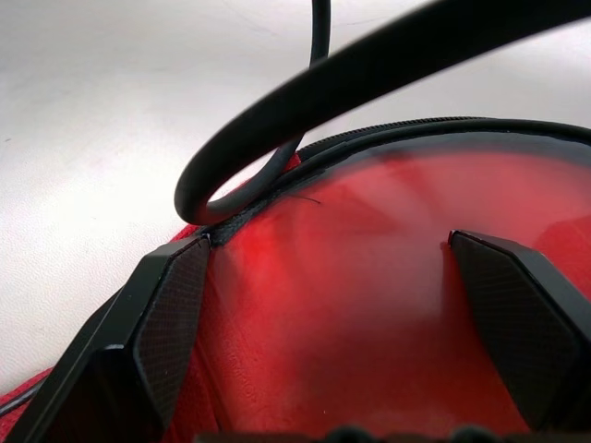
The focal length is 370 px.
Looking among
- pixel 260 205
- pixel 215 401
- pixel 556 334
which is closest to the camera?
pixel 556 334

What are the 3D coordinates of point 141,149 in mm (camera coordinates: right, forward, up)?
(-56, 137, 27)

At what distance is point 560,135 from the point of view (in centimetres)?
12.1

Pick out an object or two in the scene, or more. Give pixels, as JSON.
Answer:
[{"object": "black cable", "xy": [277, 118]}]

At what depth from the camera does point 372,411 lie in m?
0.083

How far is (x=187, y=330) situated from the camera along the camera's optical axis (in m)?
0.078

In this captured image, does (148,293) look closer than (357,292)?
Yes

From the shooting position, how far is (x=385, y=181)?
11.4cm

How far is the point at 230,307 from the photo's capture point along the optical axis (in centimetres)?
9.6

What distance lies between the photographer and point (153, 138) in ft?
0.458

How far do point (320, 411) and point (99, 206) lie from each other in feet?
0.313

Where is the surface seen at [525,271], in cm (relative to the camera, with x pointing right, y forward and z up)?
(4.6, 7.0, -1.0)

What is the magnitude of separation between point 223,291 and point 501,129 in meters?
0.105

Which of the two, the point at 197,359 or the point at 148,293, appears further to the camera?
the point at 197,359

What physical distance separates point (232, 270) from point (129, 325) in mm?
42

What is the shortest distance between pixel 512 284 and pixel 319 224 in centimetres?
5.1

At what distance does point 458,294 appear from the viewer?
9.7 centimetres

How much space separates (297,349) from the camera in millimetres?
91
